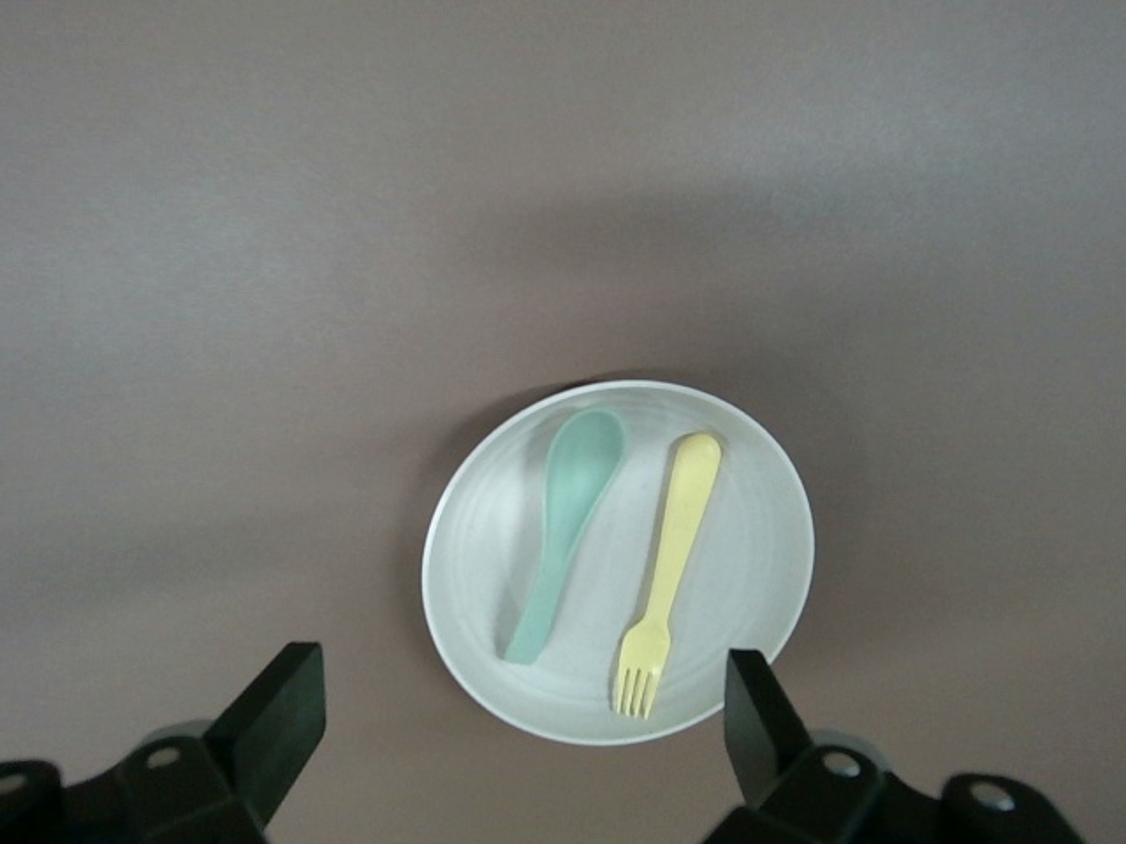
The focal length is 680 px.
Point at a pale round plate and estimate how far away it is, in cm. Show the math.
Location: (748, 572)
Endpoints: (424, 563), (811, 563)
Size in the image = 811 − 424 = 387 px
Actual size ≈ 19.8 cm
Depth = focal length × actual size / size in the image = 680 × 19.8 / 387 = 34.8 cm
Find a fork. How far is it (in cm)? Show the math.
Location: (646, 642)
Endpoints: (626, 715), (705, 434)
Size in the image = √((705 − 626)² + (715 − 434)²) = 292 px
Actual size ≈ 16.1 cm
Depth = focal length × actual size / size in the image = 680 × 16.1 / 292 = 37.5 cm
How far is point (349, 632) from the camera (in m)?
0.353
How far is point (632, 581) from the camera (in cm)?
36.8
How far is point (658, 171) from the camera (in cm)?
31.8
